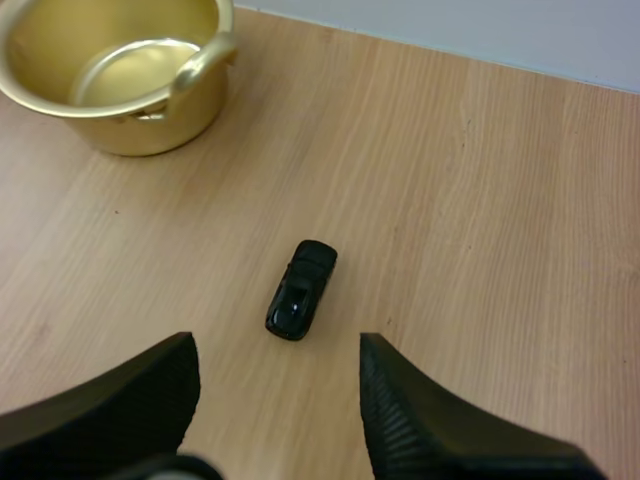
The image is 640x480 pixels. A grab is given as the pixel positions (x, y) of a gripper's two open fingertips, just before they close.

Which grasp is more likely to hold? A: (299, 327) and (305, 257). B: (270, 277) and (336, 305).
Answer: B

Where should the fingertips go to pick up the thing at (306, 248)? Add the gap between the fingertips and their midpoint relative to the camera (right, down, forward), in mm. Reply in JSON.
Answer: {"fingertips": [[268, 278], [339, 304]], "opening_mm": 50, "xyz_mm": [-13, 31, 254]}

